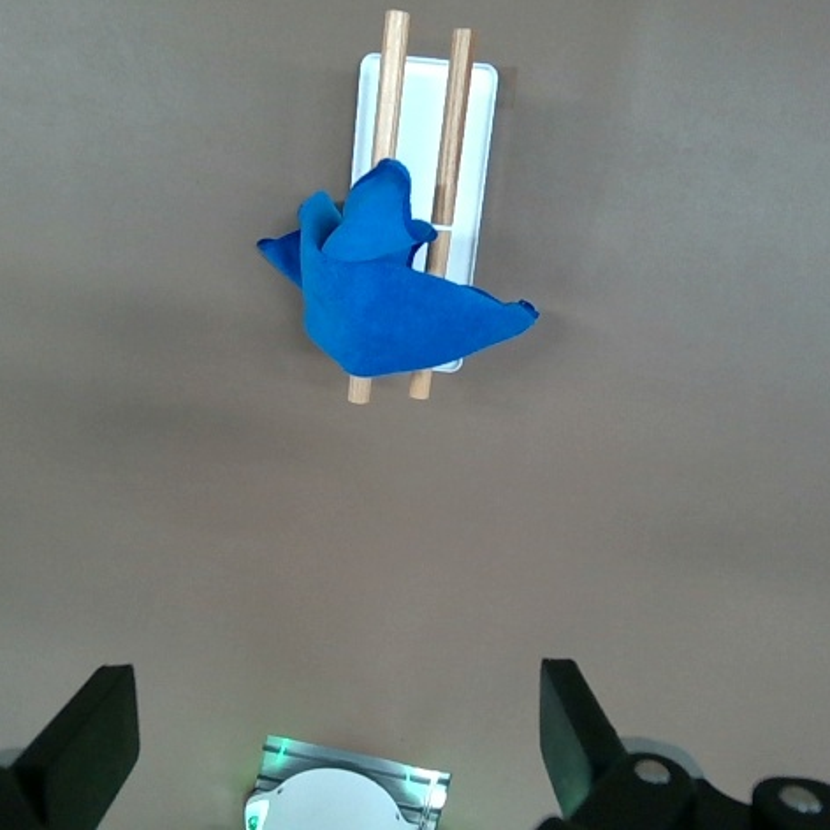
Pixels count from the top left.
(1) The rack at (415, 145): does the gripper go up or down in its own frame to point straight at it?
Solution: up
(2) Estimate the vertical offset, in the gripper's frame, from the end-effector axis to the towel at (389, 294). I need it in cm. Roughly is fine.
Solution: up by 12
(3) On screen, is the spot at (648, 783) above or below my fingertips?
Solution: below
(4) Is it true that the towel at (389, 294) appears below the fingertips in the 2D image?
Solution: nope
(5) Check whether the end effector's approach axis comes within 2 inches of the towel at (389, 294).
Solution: nope
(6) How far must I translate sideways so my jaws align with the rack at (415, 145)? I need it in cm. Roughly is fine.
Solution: right by 3
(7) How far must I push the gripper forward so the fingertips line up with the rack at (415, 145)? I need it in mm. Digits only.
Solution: 361
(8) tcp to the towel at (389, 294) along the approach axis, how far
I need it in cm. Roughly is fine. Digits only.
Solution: 28
